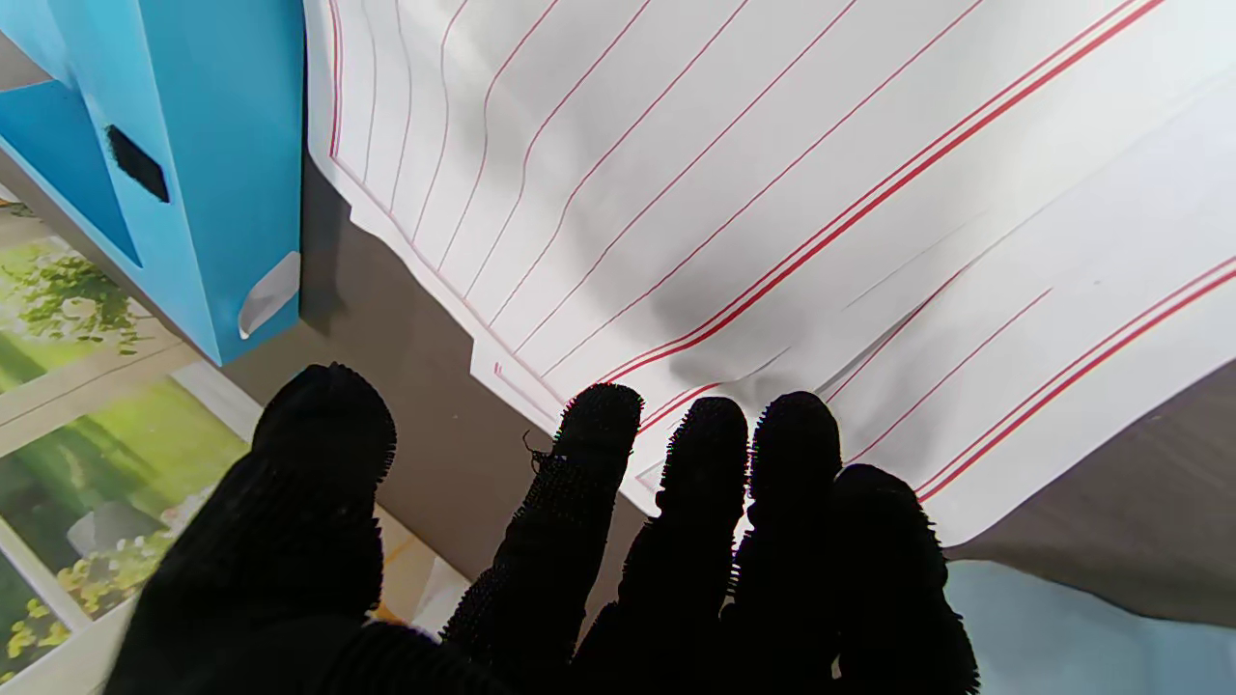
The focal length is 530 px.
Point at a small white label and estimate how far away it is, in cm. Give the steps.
Pixel: (268, 291)
Edges: (238, 324), (300, 266)
Size in pixels = √((300 - 238)² + (324 - 266)²) = 85 px
Physical size ≈ 4.6 cm
Depth = focal length · physical size / size in pixels = 530 · 4.6 / 85 = 28.7 cm
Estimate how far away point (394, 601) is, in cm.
46.0
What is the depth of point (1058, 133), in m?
0.10
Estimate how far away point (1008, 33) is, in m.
0.09
